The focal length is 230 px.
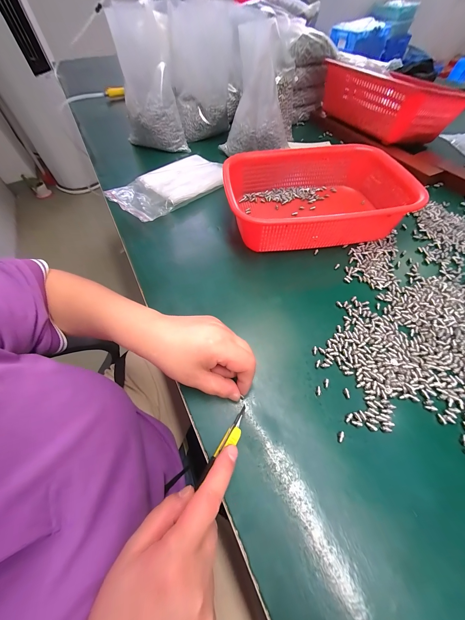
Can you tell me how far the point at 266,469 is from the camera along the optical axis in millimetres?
211

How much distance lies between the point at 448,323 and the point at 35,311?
0.473m

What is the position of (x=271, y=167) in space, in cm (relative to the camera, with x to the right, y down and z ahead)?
(7.2, -26.7, 42.5)

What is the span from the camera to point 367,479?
0.670ft

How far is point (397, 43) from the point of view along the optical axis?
1.735 metres

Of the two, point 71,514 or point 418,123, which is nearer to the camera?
point 71,514

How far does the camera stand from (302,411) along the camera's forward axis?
23.9cm

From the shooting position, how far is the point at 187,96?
0.554 metres

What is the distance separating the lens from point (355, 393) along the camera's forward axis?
245 mm

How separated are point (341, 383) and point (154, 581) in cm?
22.0

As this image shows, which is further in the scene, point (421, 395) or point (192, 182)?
point (192, 182)

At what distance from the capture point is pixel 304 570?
175mm

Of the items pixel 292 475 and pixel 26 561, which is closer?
pixel 26 561

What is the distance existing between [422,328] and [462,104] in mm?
521

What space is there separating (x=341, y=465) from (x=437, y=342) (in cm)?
18.6

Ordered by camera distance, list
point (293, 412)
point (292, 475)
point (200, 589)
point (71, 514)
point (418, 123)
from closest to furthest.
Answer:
point (200, 589), point (71, 514), point (292, 475), point (293, 412), point (418, 123)

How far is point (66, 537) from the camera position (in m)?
0.164

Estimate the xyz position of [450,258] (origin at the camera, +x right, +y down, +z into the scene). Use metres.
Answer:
(0.332, -0.079, 0.346)

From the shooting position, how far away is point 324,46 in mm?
538

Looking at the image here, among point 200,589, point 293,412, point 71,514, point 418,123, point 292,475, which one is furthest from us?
point 418,123

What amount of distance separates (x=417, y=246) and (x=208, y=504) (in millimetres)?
441

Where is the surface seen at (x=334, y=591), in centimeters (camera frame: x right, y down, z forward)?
(7.6, 20.9, 16.9)

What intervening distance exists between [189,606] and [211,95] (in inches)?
32.67
